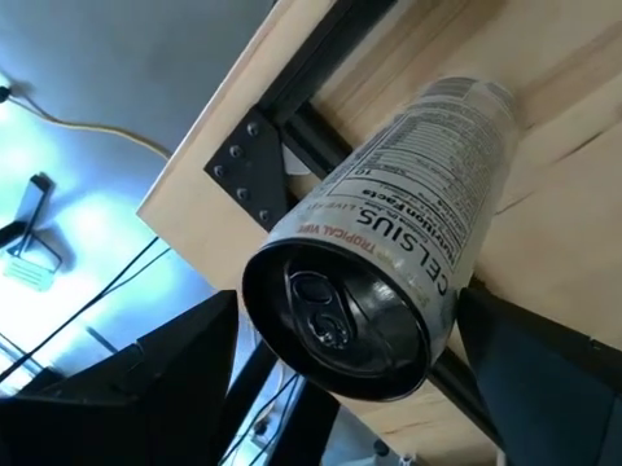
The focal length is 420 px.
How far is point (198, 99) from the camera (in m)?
1.206
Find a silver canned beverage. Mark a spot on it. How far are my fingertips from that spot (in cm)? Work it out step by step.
Where the fingertips would meet: at (352, 310), depth ≈ 11.0 cm
Silver canned beverage: at (358, 271), depth ≈ 9.4 cm
Ahead = object depth − fingertip depth = 9.4 − 11.0 = -1.6 cm
Right of the fingertips ≈ 0.0 cm
Down from the fingertips ≈ -1.1 cm
Distance = √(ahead² + right² + down²) = √((-1.6)² + 0.0² + (-1.1)²) = 1.9 cm
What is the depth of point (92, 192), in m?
1.596
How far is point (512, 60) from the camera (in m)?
0.197
